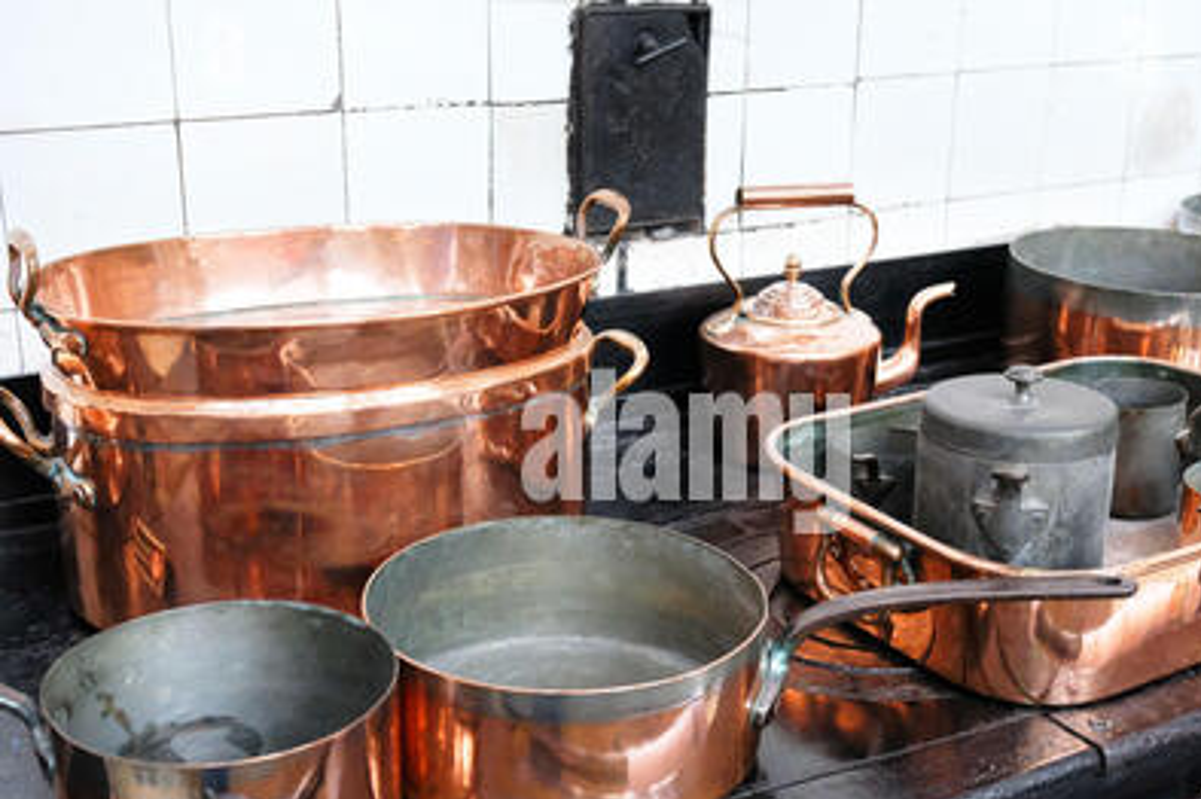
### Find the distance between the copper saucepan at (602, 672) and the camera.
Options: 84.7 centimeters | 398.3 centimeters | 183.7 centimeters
183.7 centimeters

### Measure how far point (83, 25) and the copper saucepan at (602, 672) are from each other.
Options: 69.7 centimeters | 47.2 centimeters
69.7 centimeters

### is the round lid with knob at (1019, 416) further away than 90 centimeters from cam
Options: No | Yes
Yes

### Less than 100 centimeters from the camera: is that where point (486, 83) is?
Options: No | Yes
No

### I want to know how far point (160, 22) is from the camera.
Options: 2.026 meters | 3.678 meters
2.026 meters

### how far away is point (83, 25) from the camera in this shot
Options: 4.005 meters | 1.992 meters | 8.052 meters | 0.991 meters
1.992 meters

